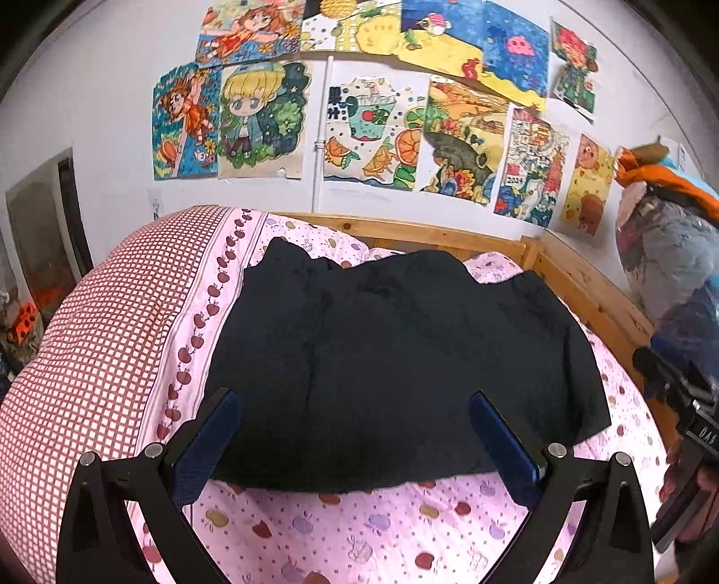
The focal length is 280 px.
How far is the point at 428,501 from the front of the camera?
21.6cm

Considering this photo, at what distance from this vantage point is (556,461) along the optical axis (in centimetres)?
5.7

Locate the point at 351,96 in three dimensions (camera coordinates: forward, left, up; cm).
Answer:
(57.1, 1.0, 56.5)

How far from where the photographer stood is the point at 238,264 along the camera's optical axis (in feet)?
1.29

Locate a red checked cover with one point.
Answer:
(90, 342)

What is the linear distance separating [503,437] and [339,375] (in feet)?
0.57

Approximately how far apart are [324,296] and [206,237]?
0.755 feet

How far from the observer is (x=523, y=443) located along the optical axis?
68mm

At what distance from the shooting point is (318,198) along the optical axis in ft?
2.46

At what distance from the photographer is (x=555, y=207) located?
29.07 inches

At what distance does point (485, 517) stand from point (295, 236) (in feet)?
1.67

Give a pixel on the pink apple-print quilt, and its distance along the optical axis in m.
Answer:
(360, 530), 0.182 m

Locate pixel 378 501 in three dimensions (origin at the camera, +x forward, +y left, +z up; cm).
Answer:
(21.6, -2.2, -17.9)

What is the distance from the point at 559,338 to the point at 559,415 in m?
0.12

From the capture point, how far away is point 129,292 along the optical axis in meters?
0.27

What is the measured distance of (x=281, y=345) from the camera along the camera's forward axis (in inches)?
9.70

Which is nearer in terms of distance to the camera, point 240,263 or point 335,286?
point 335,286

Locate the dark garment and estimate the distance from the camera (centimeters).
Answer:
[396, 360], 24.7 centimeters

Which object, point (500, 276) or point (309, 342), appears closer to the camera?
point (309, 342)

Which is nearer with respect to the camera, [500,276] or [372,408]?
[372,408]
